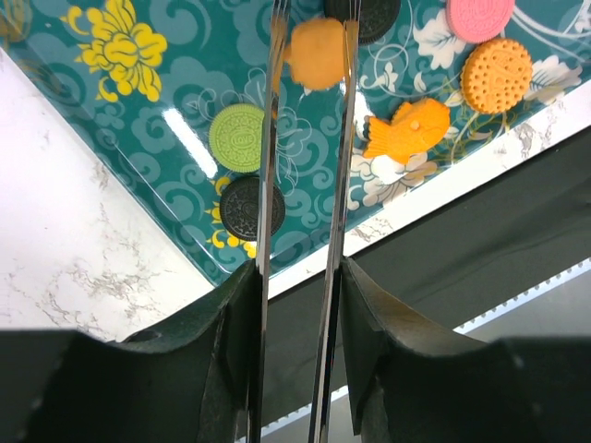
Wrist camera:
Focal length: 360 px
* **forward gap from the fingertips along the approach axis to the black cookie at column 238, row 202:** 3.4in
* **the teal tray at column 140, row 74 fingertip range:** 6.4in
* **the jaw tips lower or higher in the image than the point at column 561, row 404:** Higher
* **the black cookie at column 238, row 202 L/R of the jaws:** Left
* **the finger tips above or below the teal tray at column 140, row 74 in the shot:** Below
